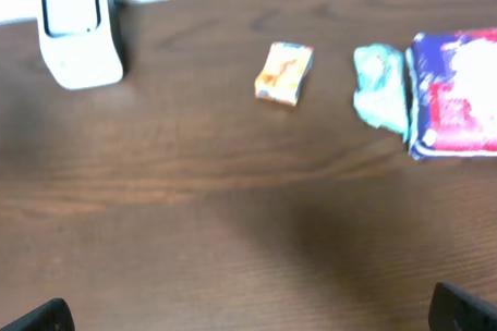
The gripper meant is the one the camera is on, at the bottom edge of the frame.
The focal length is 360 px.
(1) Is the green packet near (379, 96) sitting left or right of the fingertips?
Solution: right
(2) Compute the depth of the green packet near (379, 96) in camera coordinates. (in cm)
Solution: 37.9cm
